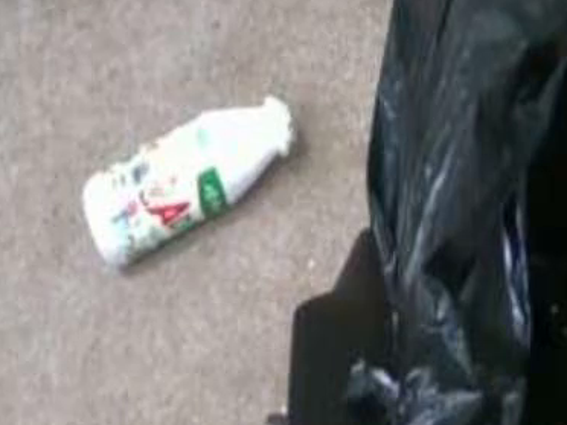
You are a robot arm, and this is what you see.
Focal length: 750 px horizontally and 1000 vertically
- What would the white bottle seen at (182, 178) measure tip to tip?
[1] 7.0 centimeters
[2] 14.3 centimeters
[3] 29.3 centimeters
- 2
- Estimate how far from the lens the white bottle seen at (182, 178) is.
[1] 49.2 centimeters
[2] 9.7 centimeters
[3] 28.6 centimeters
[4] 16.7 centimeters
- 1
